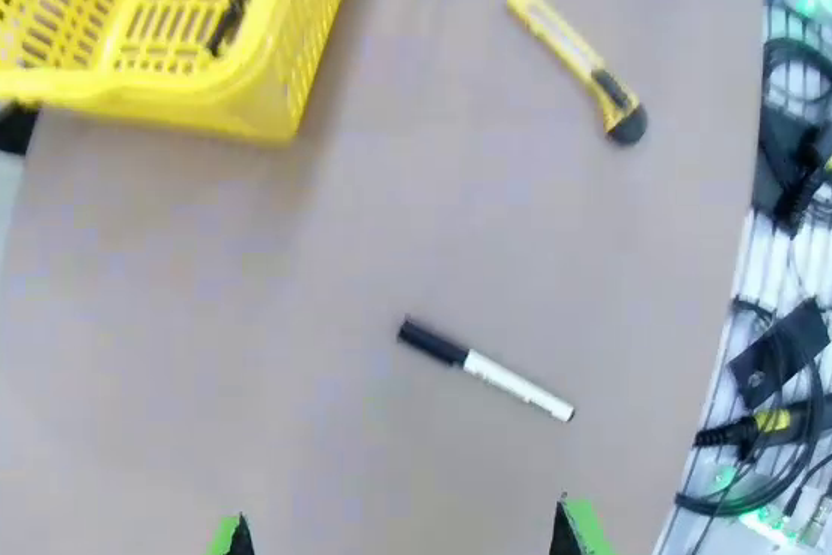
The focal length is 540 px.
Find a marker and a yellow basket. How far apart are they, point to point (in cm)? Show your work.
Marker: at (414, 334), depth ≈ 36.8 cm
Yellow basket: at (104, 51), depth ≈ 36.0 cm
Offset across the image ≈ 34.6 cm
Depth offset = 36.8 - 36.0 = 0.8 cm
Straight-line distance = √(offset across the image² + depth offset²) = √(34.6² + 0.8²) = 34.6 cm
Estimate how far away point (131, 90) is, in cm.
18.4
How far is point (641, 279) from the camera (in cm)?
36.4
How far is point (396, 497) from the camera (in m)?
0.388
